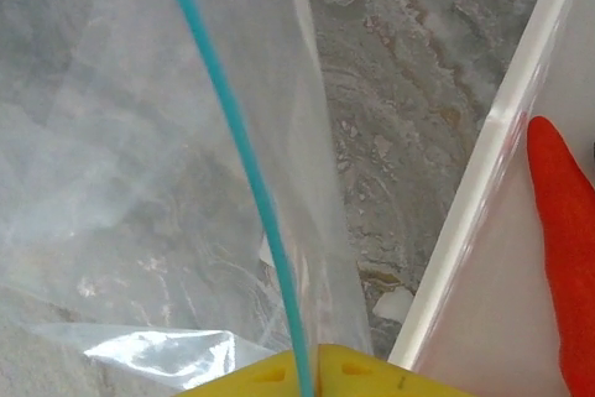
How should the gripper move laterally to line up with the basket at pixel (505, 137): to the right or to the left?
A. left
B. right

B

Vertically in the image, from the carrot at pixel (591, 298) to the basket at pixel (505, 137): up or down?
A. up
B. down

A

if the carrot at pixel (591, 298) stays where it is, does the gripper have to go left to line up with it?
A. Yes
B. No

B

Moving 3 cm along the pointing direction, do the gripper's fingertips overshoot the basket at pixel (505, 137)?
A. No
B. Yes

A

